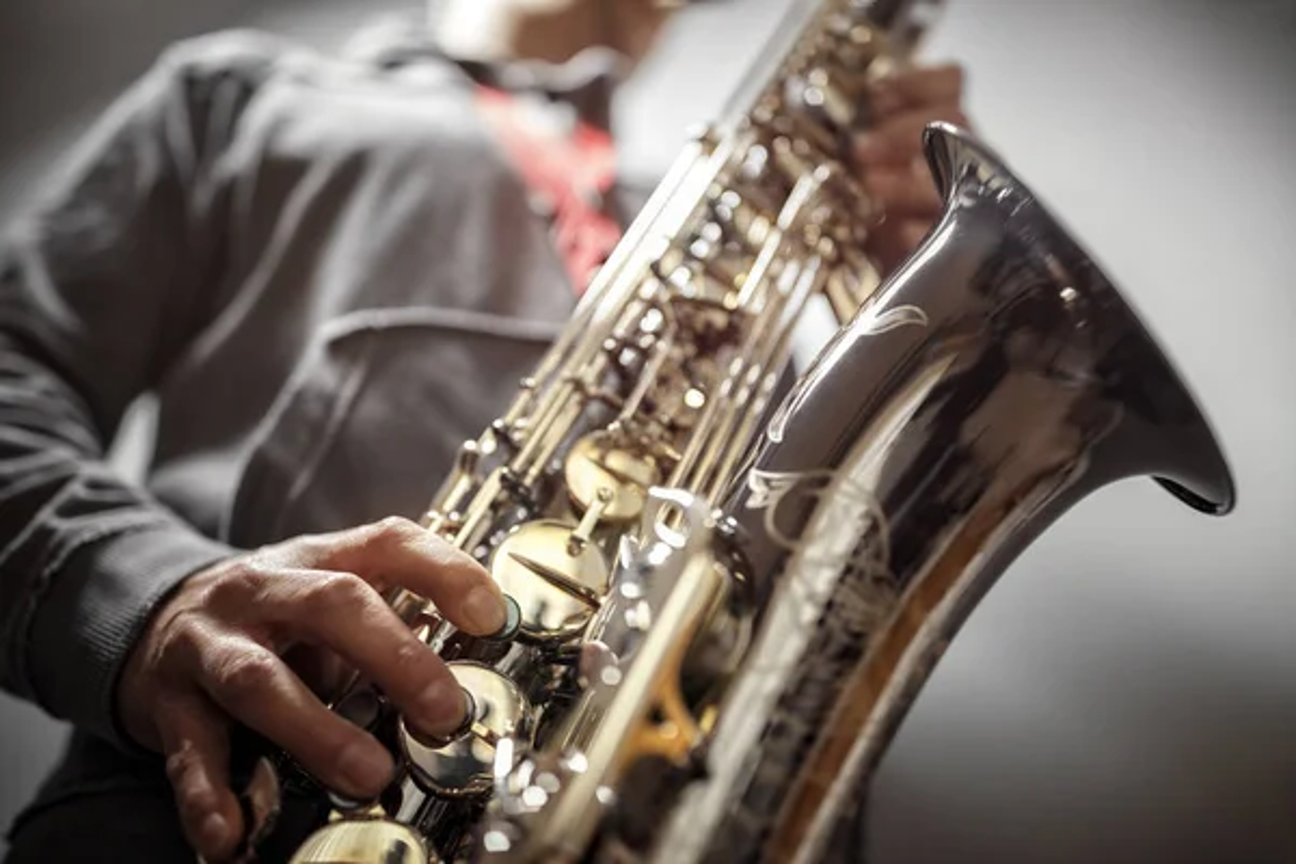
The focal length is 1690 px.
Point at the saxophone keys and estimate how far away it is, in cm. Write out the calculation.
Position in the image: (549, 579)
Edge pixels: (528, 523), (573, 638)
Size in pixels = sqrt((573 - 528)**2 + (638 - 523)**2) = 123 px
Real size ~ 4.0 cm
Distance = focal length * real size / size in pixels = 1690 * 4.0 / 123 = 55.0 cm
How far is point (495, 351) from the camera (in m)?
0.716
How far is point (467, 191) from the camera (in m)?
0.764
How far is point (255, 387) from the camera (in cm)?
73.5
